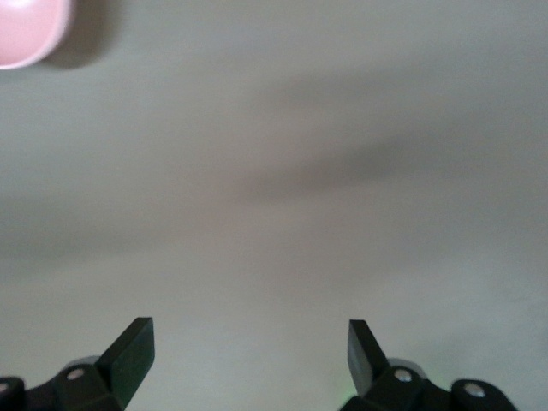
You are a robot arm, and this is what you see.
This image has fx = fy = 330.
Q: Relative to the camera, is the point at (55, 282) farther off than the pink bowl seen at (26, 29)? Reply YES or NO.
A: YES
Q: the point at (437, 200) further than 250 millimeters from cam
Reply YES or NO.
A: YES
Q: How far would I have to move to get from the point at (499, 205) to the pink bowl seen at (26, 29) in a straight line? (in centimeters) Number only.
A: 57.4
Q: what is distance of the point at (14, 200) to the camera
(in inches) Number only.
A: 14.8
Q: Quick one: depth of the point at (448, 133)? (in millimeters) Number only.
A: 396
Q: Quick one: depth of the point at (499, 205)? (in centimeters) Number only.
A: 44.8
